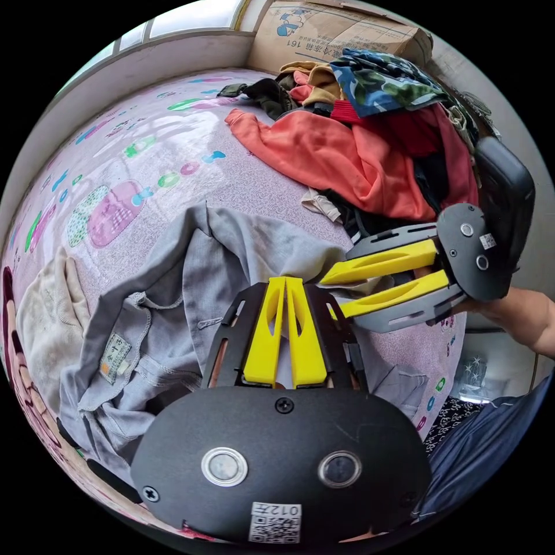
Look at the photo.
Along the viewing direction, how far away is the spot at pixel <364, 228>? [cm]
It's 27.5 centimeters away.

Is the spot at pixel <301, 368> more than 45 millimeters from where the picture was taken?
yes

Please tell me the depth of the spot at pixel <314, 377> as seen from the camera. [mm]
It's about 60 millimeters away.

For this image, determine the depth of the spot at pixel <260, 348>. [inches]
It's roughly 2.8 inches from the lens.

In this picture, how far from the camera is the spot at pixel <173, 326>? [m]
I'd say 0.187 meters.

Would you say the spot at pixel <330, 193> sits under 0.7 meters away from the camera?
yes

